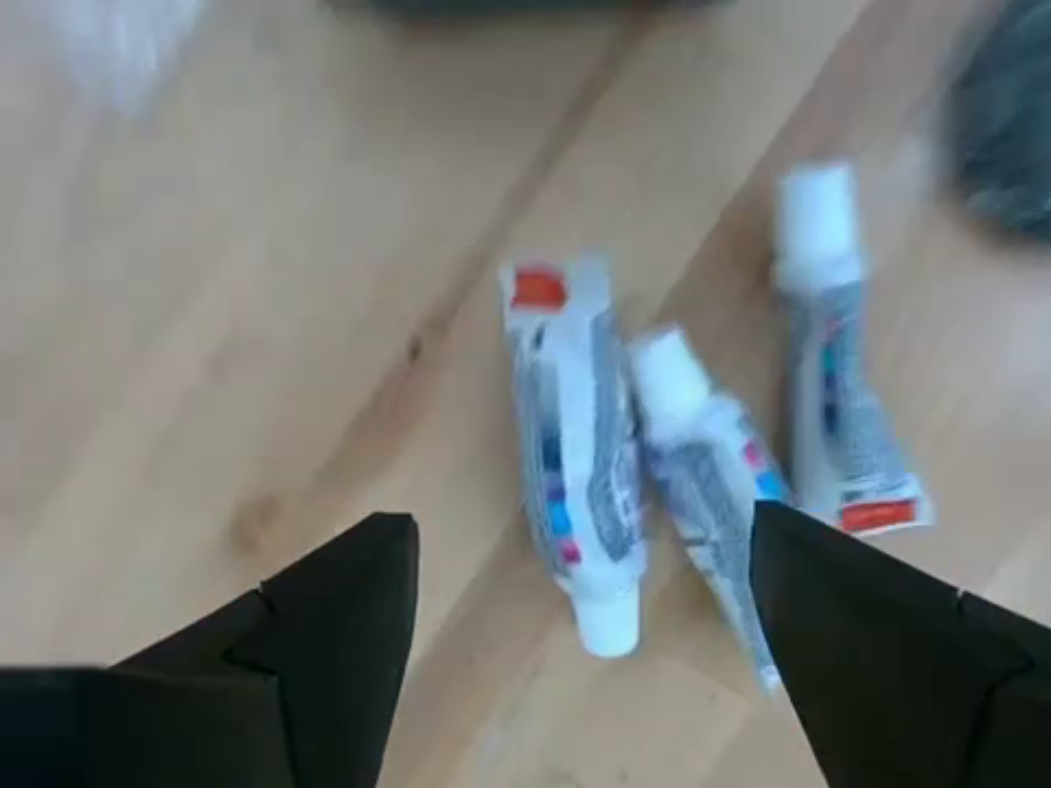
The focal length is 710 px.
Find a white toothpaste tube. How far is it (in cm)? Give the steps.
Position in the image: (581, 467)
Edges: (558, 267), (601, 654)
Span in the image = √((601 − 558)² + (654 − 267)²) = 389 px
True span ≈ 10.1 cm
Distance = focal length × true span / span in the image = 710 × 10.1 / 389 = 18.4 cm
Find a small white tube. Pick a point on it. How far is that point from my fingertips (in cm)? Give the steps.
Where the fingertips would meet: at (581, 524), depth ≈ 11.0 cm
Small white tube: at (712, 462), depth ≈ 17.8 cm
Ahead = object depth − fingertip depth = 17.8 − 11.0 = 6.8 cm
Right of the fingertips ≈ 3.9 cm
Down from the fingertips ≈ -0.3 cm
Total distance = √(ahead² + right² + down²) = √(6.8² + 3.9² + (-0.3)²) = 7.8 cm
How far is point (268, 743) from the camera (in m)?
0.06
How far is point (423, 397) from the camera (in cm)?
18.0
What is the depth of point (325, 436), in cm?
17.6
